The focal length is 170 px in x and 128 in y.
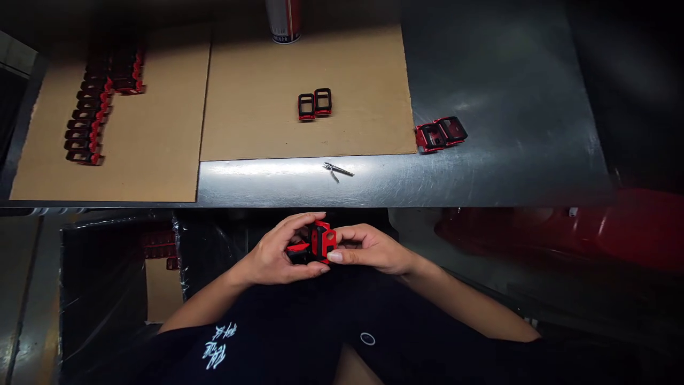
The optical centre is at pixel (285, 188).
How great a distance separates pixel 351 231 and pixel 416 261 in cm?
8.5

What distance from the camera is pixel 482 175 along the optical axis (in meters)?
0.290

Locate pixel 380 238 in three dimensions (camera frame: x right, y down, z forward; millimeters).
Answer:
(118, 82, 210)

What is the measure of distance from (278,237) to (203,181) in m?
0.232

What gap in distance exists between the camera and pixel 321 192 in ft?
1.024

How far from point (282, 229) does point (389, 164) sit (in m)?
0.247

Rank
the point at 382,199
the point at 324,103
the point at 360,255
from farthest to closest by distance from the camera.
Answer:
the point at 324,103 → the point at 382,199 → the point at 360,255

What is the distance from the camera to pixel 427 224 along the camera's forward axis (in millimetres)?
1058

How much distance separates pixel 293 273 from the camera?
0.663 ft

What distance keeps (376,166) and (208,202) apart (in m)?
0.333

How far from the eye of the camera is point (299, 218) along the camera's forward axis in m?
0.212

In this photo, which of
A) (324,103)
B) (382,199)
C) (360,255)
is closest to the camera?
(360,255)

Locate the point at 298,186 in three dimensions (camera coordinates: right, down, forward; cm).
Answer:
(2.3, -0.5, 31.8)

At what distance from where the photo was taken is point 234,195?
1.087 ft

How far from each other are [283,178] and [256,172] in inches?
2.20

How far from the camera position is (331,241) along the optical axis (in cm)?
20.8

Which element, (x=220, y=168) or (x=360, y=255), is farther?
(x=220, y=168)

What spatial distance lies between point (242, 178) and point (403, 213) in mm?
1158

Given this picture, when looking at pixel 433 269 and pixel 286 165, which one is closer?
pixel 433 269

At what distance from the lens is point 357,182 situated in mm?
308

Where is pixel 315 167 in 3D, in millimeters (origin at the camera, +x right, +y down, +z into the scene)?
(55, -54, 317)

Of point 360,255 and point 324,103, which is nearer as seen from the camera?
point 360,255

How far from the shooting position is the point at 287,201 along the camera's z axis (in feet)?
1.041
